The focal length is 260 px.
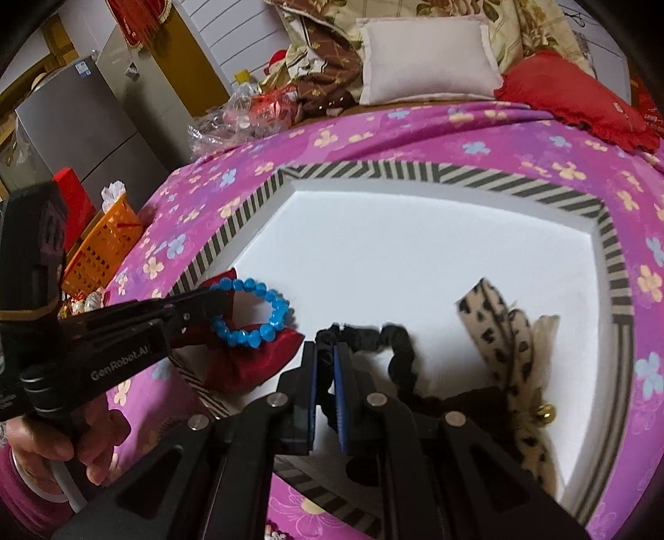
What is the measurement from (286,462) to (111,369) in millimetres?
99

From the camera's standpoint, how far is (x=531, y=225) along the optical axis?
0.461ft

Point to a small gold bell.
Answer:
(544, 411)

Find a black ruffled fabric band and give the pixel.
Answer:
[394, 345]

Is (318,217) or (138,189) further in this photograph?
(138,189)

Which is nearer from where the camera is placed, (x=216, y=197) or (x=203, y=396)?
(x=203, y=396)

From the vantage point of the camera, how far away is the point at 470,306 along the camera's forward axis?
0.113 m

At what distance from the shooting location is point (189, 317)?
0.141m

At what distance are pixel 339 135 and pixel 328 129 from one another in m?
0.062

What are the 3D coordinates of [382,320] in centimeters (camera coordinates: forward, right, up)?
(15.3, 3.8, -2.2)

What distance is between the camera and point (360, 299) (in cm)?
16.9

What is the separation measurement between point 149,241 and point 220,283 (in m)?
0.424

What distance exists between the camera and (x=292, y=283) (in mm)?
202

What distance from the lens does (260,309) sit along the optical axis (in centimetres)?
19.8

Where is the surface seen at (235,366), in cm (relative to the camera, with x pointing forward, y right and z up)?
(15.4, -5.5, -5.4)

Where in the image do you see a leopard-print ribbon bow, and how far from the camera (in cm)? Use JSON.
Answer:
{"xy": [497, 328], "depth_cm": 9.7}

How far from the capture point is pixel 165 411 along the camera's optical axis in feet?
0.565

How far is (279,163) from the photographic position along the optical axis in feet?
1.313

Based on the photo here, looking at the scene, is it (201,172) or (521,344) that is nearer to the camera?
(521,344)

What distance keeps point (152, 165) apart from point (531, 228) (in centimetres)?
158.4
